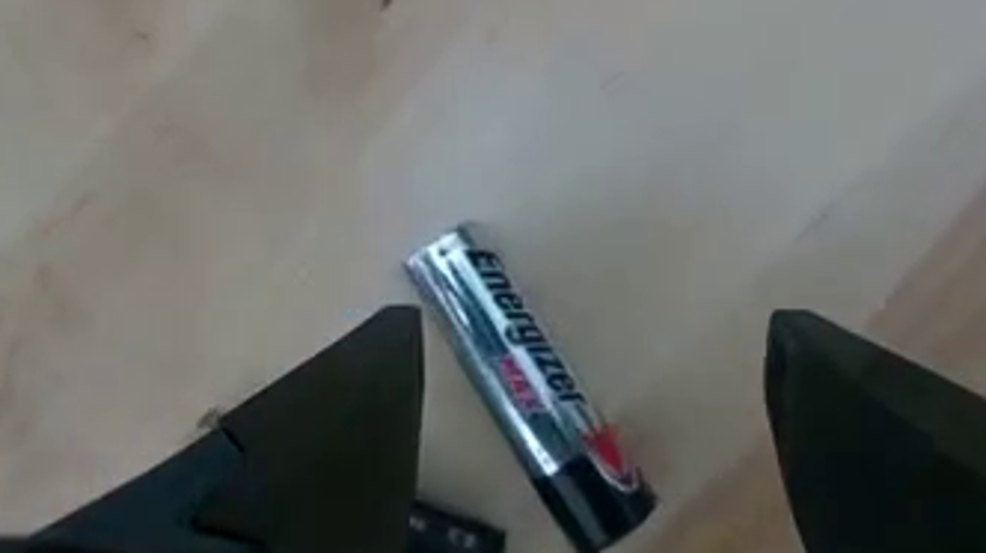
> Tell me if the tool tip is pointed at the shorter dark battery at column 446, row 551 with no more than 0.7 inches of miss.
nope
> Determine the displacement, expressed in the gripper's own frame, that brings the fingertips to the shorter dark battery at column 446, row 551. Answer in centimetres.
2.0 centimetres to the left, 4.0 centimetres down and 1.4 centimetres forward.
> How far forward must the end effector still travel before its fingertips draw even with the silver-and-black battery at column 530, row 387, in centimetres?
Approximately 2.2 centimetres.
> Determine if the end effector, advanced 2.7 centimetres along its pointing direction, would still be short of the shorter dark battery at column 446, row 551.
nope
